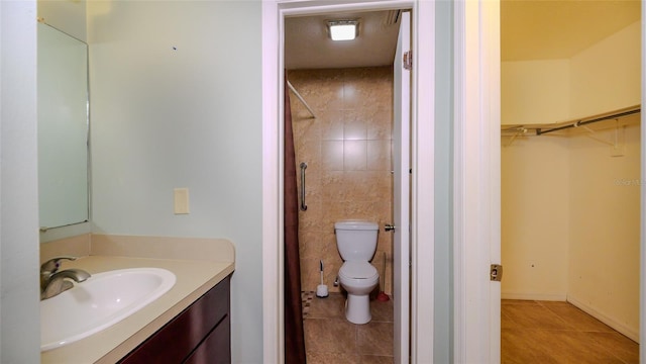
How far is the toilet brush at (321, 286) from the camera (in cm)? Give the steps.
Edges: (320, 260), (324, 297)
Actual size parallel to the image plane ~ 38.0 cm
Size in the image = sqrt((324 - 320)**2 + (297 - 260)**2) = 37 px
Focal length ~ 260 px
Distance = focal length * actual size / size in the image = 260 * 38.0 / 37 = 267.0 cm
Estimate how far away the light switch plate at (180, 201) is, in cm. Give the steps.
Edges: (181, 188), (181, 214)
Actual size parallel to the image plane ~ 12.1 cm
Size in the image = 214 - 188 = 26 px
Distance = focal length * actual size / size in the image = 260 * 12.1 / 26 = 121.0 cm
